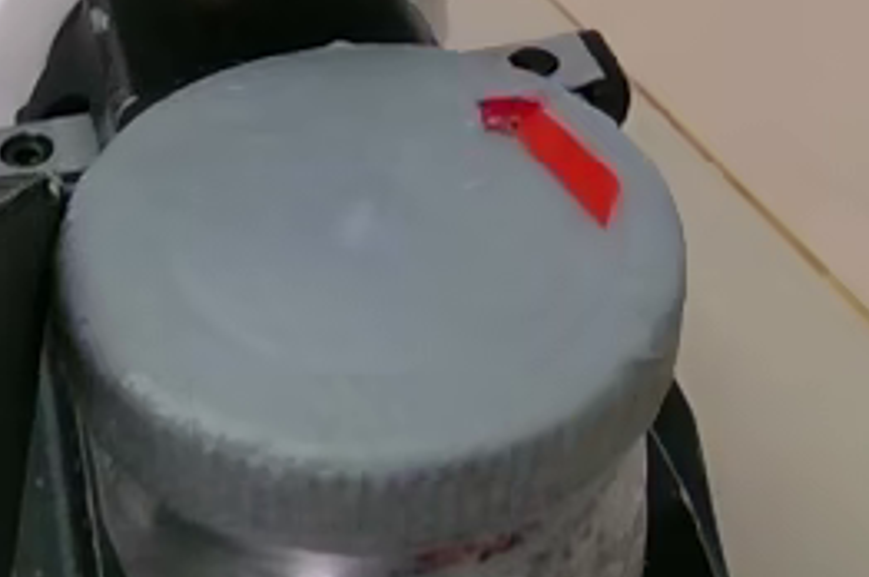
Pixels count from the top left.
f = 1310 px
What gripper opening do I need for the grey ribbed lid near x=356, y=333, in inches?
1.7 in.
